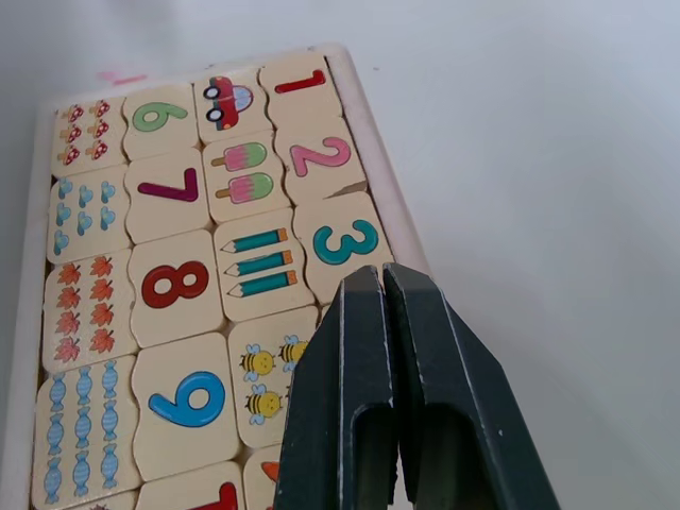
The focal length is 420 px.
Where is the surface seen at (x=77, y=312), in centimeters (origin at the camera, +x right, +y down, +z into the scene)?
(-8.2, 1.9, 12.9)

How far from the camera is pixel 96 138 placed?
6.31 inches

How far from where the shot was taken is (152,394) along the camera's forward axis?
117mm

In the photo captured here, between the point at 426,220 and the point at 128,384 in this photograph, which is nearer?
the point at 128,384

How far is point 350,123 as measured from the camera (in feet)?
0.52

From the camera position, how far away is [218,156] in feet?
0.50

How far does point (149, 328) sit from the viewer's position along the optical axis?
12.6cm

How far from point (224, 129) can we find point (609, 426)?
15.8 cm

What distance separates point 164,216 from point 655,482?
0.537ft

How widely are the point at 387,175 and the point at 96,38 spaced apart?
0.509ft

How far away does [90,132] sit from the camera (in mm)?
162

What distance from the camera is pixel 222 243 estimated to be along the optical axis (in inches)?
5.38

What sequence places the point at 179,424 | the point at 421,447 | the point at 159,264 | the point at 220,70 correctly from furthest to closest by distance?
the point at 220,70 → the point at 159,264 → the point at 179,424 → the point at 421,447

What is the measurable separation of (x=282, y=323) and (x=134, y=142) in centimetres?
9.4

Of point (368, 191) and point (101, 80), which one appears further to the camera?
point (101, 80)

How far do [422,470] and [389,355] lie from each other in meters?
0.02

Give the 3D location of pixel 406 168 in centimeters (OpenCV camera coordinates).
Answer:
(2.5, -3.1, 15.0)

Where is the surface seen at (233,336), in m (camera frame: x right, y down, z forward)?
(-0.031, 0.025, 0.123)

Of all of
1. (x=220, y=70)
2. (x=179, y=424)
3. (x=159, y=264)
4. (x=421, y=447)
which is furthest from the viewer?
(x=220, y=70)

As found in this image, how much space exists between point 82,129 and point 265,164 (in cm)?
7.8

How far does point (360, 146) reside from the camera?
15.3cm

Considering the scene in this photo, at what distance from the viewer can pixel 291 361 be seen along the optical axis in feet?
0.39

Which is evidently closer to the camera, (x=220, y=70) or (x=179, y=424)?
(x=179, y=424)
